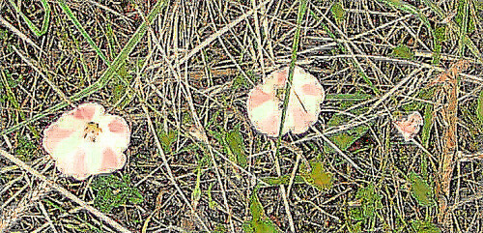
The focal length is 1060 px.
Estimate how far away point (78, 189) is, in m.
0.361
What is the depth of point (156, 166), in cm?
36.2
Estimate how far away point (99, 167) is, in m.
0.302
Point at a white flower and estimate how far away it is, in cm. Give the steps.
Position in the image: (87, 141)
Endpoints: (42, 145), (129, 137)
Size in the image = √((129 - 42)² + (145 - 137)²) = 87 px
Real size ≈ 2.5 cm
Distance = focal length · real size / size in the image = 1060 · 2.5 / 87 = 30.5 cm
